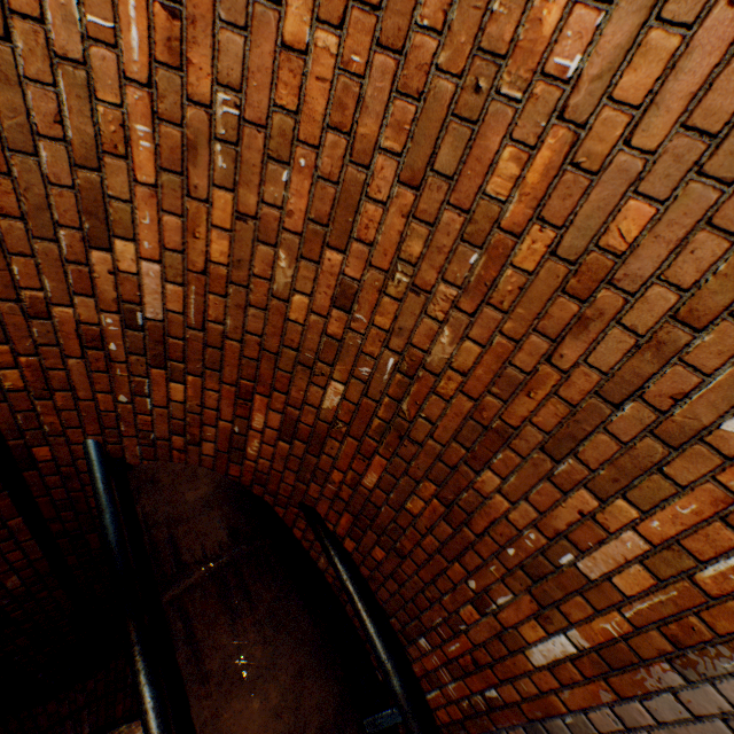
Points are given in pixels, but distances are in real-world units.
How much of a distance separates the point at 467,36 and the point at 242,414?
193 centimetres

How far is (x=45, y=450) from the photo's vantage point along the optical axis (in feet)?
7.20

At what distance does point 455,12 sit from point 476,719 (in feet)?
10.6

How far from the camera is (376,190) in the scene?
4.21 ft

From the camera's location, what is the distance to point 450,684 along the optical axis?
7.32 ft

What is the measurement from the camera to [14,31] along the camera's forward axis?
1066 millimetres

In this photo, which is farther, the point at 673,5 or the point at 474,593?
the point at 474,593

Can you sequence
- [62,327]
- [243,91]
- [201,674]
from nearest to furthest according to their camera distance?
1. [243,91]
2. [62,327]
3. [201,674]

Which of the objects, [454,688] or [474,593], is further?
[454,688]

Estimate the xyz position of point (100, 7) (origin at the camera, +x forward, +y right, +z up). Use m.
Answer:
(1.06, -0.77, 1.04)

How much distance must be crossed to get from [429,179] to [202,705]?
8.45ft

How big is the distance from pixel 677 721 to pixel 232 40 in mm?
2697

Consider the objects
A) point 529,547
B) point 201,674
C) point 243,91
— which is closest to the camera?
point 243,91

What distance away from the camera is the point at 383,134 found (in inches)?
46.6

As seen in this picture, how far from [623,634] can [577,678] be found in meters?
0.38

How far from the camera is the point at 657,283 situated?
1.03 metres

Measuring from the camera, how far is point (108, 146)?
1280 millimetres

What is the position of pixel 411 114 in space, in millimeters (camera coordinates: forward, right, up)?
(1132, 136, 780)

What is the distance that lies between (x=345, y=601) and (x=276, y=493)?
112 cm

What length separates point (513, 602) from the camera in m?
1.72

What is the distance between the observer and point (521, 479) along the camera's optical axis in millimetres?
1515

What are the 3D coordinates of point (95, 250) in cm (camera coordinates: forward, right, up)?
(151, -112, 48)

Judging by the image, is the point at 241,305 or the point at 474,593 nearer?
the point at 241,305
